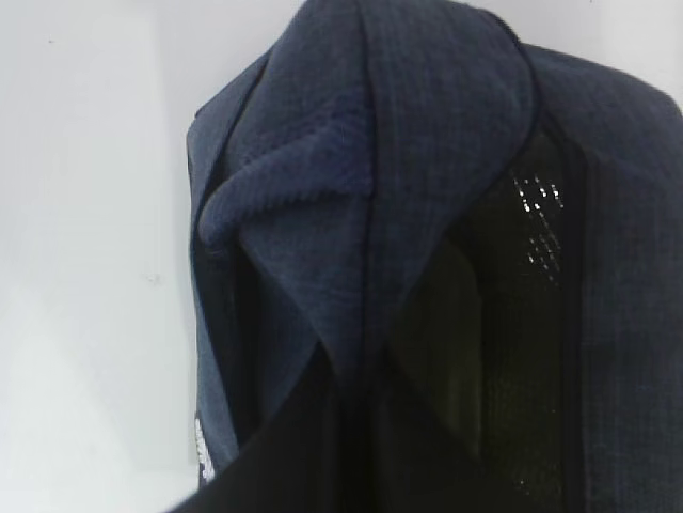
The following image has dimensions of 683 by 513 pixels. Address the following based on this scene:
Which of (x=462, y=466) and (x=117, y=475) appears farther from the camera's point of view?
(x=117, y=475)

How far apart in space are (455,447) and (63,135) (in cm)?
30.1

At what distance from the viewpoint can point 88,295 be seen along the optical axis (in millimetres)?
305

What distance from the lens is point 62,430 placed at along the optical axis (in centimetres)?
30.2

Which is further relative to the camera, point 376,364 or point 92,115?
point 92,115

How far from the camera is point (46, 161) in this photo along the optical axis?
0.303 metres

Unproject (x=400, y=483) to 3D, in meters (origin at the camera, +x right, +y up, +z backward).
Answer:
(0.007, -0.031, -0.067)

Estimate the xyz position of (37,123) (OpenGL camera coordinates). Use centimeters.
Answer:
(-17.3, 6.6, -30.2)

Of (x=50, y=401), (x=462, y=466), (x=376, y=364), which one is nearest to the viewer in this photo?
(x=462, y=466)

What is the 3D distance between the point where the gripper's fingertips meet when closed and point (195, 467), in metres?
0.233

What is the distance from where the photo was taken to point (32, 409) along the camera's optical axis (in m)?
0.300

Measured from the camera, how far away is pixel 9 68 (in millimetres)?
301

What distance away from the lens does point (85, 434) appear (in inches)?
11.95

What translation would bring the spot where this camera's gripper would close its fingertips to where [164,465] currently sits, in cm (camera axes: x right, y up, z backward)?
(-10.5, -10.0, -18.8)

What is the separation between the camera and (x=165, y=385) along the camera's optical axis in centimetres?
30.9

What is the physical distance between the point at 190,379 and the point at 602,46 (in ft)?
1.094

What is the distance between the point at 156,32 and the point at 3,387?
0.221 meters

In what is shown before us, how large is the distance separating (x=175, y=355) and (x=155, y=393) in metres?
0.025

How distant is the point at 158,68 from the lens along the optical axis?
311 mm

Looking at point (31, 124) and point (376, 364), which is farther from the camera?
point (31, 124)

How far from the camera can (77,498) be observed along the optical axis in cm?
30.3

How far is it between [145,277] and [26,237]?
69mm

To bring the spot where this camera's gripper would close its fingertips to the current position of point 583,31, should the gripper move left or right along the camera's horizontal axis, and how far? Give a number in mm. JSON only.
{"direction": "right", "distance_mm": 154}

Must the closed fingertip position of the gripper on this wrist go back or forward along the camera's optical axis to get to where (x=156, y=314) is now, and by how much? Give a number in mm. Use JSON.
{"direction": "forward", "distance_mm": 189}

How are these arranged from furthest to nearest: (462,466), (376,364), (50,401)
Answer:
(50,401)
(376,364)
(462,466)

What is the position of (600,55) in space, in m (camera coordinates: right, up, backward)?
(0.168, 0.119, -0.344)

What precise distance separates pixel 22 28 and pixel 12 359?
18.8 cm
